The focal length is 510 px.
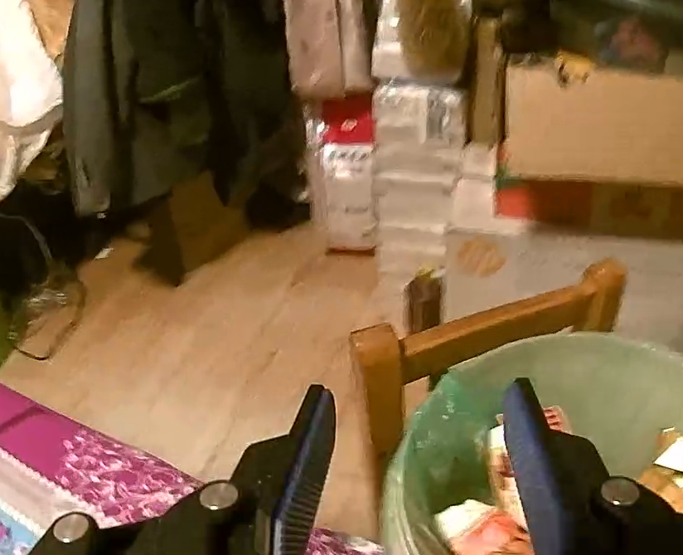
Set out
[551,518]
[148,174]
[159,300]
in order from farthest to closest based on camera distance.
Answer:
[159,300], [148,174], [551,518]

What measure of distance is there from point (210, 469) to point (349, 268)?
0.678 m

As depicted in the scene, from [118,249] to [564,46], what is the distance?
144.2cm

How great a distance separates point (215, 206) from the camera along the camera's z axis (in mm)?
1431

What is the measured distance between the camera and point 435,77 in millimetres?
844

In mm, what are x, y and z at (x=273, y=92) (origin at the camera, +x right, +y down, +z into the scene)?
(-168, -430, 1137)

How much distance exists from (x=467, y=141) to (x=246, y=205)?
2.699ft

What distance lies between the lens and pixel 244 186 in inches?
54.22

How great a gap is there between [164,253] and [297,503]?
1.395 m

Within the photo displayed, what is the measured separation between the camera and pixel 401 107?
35.26 inches

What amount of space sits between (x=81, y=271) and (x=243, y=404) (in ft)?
2.666

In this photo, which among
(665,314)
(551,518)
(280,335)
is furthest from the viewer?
(280,335)

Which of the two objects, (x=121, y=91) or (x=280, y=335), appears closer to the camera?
(x=121, y=91)

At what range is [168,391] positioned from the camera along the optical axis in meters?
1.072

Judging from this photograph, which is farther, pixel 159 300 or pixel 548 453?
pixel 159 300

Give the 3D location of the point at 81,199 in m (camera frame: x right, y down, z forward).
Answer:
(-0.586, -0.169, 1.024)

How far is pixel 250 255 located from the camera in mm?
1480

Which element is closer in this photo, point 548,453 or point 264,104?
point 548,453

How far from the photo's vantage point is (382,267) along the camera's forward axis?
3.667 feet

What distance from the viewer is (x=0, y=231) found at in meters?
1.139

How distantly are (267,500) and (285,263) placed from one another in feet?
4.474

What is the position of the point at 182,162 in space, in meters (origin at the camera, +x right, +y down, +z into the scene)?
(-0.374, -0.263, 1.125)

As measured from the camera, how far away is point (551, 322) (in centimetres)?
40.6
